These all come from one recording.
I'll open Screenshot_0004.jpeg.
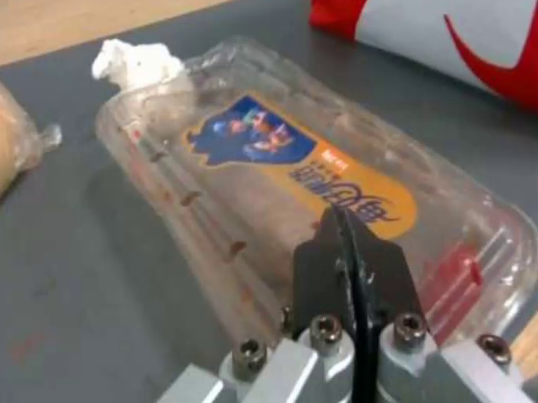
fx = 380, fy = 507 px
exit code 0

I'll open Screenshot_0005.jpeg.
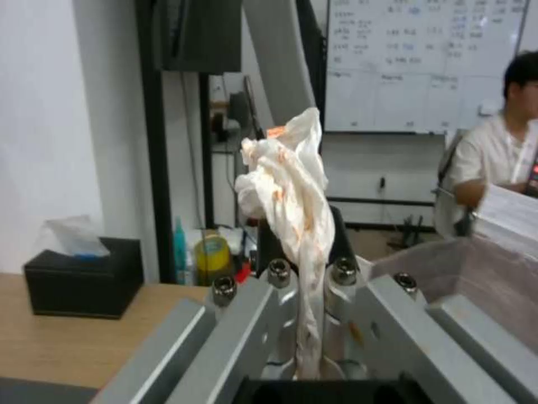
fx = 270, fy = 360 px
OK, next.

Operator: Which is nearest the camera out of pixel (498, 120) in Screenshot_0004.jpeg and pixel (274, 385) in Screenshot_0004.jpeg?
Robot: Pixel (274, 385) in Screenshot_0004.jpeg.
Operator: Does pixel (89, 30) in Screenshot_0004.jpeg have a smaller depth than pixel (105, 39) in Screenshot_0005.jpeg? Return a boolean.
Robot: True
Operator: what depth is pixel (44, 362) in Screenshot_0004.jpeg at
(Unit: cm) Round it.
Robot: About 15 cm.
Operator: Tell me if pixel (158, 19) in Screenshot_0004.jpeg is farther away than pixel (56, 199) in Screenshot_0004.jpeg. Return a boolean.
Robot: True
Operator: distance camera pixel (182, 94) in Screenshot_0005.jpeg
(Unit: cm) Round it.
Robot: About 106 cm.
